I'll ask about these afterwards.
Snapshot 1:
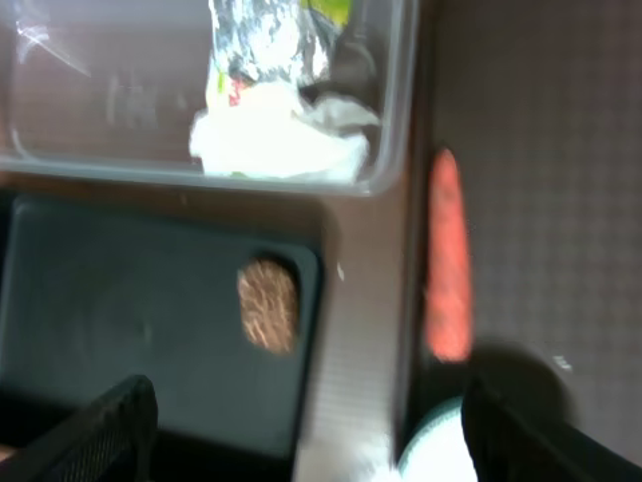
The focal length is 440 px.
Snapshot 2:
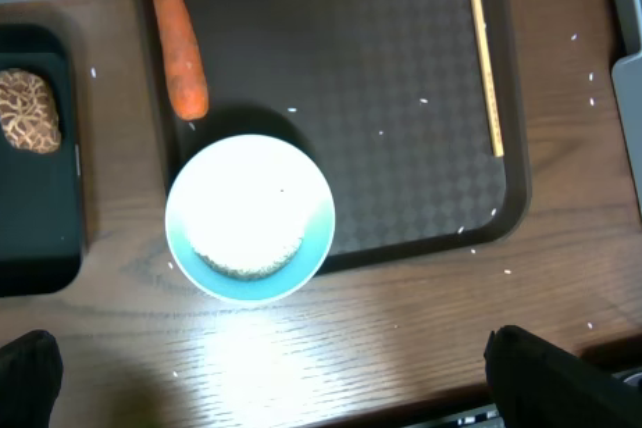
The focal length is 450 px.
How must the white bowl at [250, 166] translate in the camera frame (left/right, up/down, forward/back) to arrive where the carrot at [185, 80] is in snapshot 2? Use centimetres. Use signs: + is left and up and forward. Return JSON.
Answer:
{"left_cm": 4.7, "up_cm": 6.2, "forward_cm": -1.6}
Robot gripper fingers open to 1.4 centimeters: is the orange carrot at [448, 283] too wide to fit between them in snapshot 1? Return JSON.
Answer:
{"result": true}
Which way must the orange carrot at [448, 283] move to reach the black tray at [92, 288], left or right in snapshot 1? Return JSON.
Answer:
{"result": "left"}
